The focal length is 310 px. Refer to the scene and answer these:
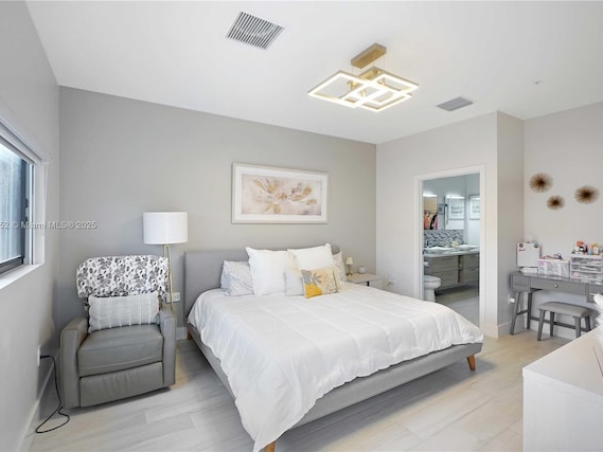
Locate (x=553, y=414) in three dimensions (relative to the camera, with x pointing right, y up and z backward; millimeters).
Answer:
(1007, -753, -1240)

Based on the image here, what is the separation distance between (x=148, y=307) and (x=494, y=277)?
373 centimetres

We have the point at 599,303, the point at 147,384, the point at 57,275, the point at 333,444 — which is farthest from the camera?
the point at 57,275

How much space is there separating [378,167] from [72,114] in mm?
4119

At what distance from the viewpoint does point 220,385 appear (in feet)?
8.43

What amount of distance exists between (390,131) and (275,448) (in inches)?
159

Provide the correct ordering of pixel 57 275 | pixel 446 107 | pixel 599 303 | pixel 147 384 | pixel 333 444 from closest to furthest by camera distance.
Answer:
pixel 599 303
pixel 333 444
pixel 147 384
pixel 57 275
pixel 446 107

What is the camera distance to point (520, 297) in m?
3.92

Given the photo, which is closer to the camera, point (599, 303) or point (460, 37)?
point (599, 303)

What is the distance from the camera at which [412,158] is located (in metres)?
4.57

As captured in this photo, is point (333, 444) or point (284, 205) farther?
point (284, 205)

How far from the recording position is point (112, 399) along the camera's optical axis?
2.25m

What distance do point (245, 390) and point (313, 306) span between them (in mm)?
1102

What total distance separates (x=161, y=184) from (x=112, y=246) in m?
0.81

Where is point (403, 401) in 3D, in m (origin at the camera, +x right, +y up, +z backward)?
(0.78, -1.34, -2.36)

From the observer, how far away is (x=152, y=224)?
9.93 ft

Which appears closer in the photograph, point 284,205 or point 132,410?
point 132,410

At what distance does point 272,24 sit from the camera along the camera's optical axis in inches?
81.7

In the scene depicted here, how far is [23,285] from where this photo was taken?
72.7 inches

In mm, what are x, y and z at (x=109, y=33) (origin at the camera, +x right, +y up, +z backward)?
(-1344, 1352, -2159)

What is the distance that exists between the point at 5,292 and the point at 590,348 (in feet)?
9.42

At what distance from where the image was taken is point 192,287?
3.43m

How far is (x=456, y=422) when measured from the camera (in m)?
2.11
